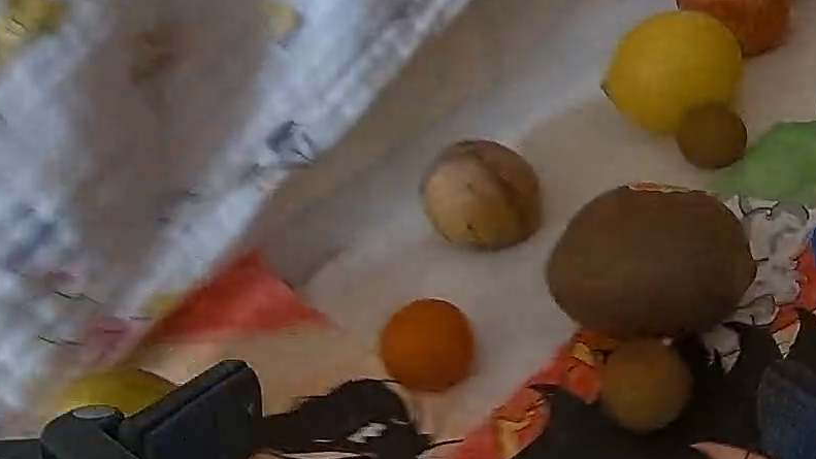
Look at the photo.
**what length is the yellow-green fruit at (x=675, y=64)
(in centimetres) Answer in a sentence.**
The estimate for the length of the yellow-green fruit at (x=675, y=64) is 6.2 cm.

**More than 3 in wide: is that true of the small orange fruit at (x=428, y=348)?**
no

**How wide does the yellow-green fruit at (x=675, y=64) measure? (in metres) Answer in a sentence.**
The true width of the yellow-green fruit at (x=675, y=64) is 0.044 m.

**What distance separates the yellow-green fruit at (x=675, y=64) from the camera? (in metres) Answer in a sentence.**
The yellow-green fruit at (x=675, y=64) sits 0.322 m from the camera.

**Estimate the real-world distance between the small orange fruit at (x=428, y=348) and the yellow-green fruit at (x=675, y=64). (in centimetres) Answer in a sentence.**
A straight line from the small orange fruit at (x=428, y=348) to the yellow-green fruit at (x=675, y=64) would be 15.9 cm long.

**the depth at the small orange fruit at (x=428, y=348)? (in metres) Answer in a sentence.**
The small orange fruit at (x=428, y=348) is at a depth of 0.254 m.

